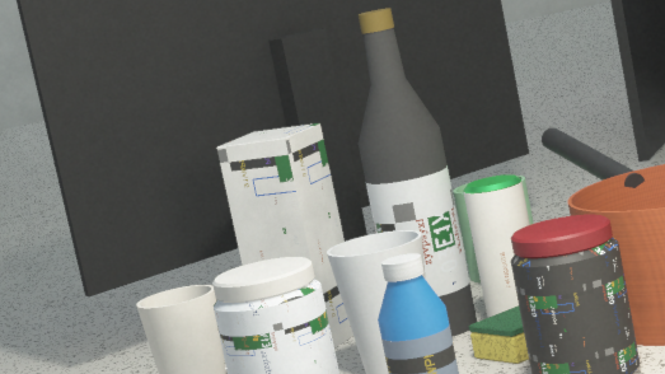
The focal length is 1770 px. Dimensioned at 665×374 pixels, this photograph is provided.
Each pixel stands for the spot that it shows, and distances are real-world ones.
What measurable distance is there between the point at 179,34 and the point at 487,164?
0.414m

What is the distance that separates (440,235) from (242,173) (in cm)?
19.5

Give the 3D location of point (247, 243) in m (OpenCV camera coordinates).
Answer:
(-0.080, 0.053, 1.655)

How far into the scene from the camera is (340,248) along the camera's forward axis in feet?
5.056

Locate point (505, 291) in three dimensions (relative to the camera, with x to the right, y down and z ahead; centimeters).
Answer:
(15.5, 9.4, 157.6)

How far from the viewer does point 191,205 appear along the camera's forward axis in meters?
1.769

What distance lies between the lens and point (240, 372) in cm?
132.8

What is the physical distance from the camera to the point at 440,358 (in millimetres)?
1302

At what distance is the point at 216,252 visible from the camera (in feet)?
5.862

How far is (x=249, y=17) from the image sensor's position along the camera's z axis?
1.804m

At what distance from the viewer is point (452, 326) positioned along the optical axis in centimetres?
160.5

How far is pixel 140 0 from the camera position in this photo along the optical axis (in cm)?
173.4
